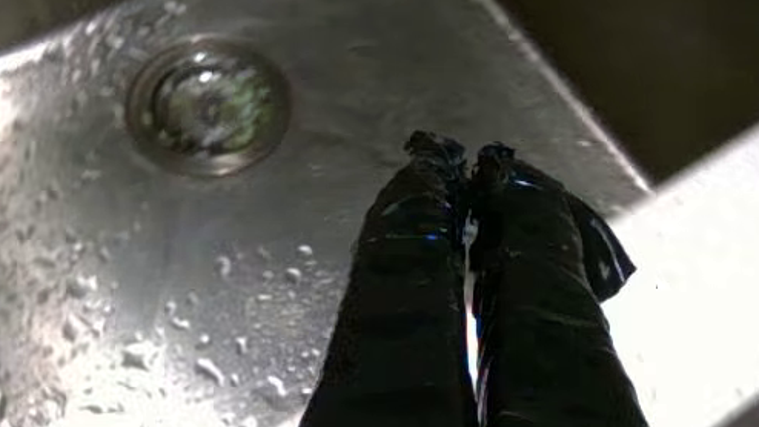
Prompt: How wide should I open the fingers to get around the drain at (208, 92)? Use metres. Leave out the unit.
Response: 0.113

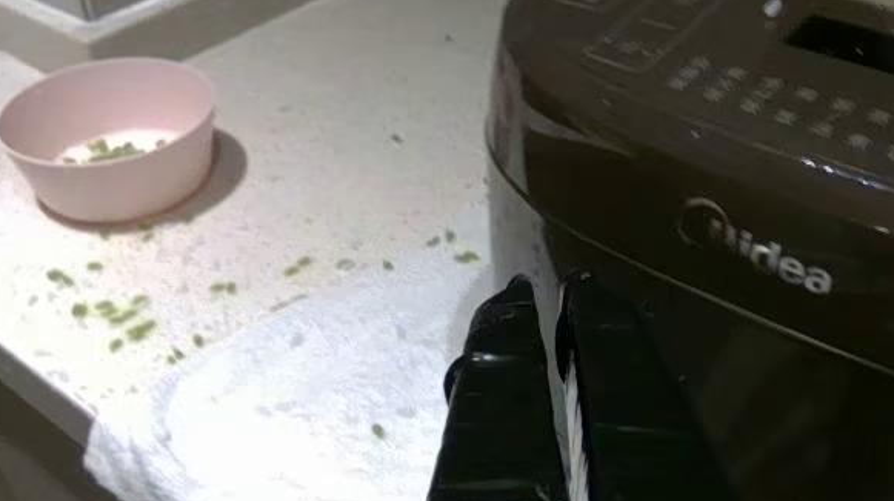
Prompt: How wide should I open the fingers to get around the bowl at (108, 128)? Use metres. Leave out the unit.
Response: 0.121

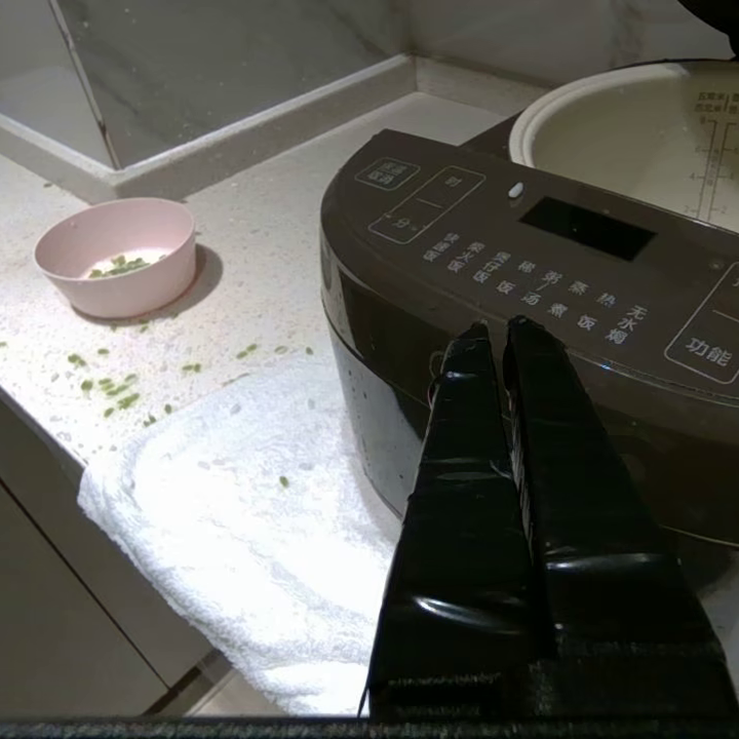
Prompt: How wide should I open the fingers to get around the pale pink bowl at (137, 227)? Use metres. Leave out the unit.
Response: 0.121

